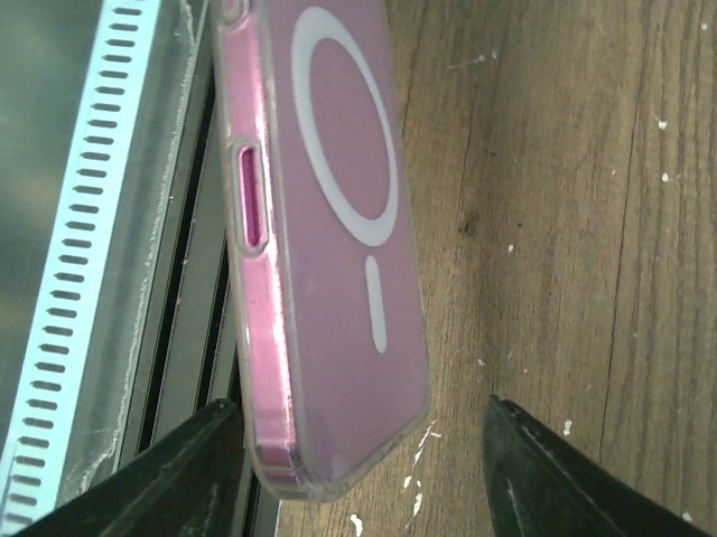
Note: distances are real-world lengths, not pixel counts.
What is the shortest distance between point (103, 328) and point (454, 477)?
22.4 centimetres

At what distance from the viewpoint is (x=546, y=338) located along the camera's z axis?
0.25 m

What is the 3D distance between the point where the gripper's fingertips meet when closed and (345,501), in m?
0.18

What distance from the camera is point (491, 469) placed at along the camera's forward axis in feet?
0.29

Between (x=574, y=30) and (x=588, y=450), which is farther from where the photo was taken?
(x=574, y=30)

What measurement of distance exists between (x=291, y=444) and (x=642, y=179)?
0.28 m

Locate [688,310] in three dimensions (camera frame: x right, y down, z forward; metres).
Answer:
(0.192, 0.024, 0.250)

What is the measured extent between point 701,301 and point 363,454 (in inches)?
10.04

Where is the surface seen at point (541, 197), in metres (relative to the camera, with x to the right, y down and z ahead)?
(0.111, -0.043, 0.261)

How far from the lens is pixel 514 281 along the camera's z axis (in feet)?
0.84

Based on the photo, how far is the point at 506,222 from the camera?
260 millimetres

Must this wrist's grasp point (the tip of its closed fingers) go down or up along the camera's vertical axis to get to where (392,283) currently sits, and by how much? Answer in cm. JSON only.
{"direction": "up", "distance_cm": 3.0}

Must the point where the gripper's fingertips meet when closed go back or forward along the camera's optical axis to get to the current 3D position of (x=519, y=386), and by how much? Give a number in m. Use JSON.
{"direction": "forward", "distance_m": 0.155}

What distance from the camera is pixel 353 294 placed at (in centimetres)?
9.6

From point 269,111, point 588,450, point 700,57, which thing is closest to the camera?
point 269,111

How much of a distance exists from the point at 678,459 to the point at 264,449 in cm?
27.0

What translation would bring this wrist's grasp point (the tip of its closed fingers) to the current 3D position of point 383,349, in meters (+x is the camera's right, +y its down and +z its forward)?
(0.005, -0.014, 0.013)

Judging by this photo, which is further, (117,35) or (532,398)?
(117,35)

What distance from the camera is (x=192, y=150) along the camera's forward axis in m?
0.27

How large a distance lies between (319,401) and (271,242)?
0.03 meters

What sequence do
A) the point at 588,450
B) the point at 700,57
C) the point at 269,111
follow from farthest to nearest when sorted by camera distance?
the point at 700,57 → the point at 588,450 → the point at 269,111

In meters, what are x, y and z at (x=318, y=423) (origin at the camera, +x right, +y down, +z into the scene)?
(-0.007, 0.027, 0.075)

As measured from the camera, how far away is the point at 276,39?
7.8 centimetres

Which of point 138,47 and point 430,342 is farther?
point 138,47

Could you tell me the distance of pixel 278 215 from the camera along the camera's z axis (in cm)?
7.3

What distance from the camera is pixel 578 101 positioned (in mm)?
266
